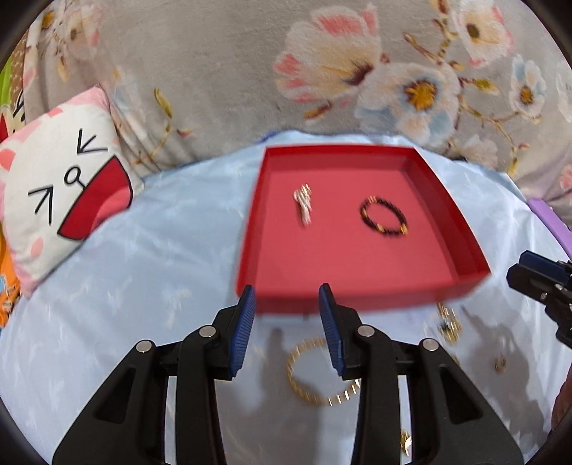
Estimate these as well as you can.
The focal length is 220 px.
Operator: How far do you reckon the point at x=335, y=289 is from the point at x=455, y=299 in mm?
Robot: 137
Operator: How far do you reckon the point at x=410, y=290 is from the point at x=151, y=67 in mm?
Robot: 503
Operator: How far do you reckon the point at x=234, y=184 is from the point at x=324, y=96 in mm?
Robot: 217
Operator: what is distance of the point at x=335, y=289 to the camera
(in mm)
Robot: 208
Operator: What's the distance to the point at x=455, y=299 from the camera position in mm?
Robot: 176
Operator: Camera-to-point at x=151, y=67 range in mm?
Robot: 259
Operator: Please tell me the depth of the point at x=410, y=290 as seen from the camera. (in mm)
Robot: 151
